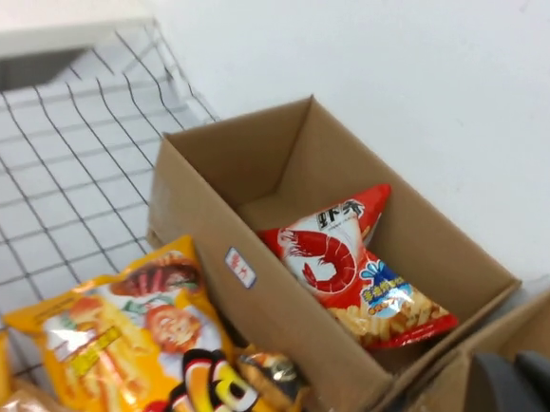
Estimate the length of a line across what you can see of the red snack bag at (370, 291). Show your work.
Real span ~ 16.9 cm
Edges: (302, 218), (416, 340)
Span in the image = sqrt((416 - 302)**2 + (340 - 218)**2) = 167 px
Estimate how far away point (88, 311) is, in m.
0.464
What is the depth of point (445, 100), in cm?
55.4
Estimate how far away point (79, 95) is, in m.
0.763
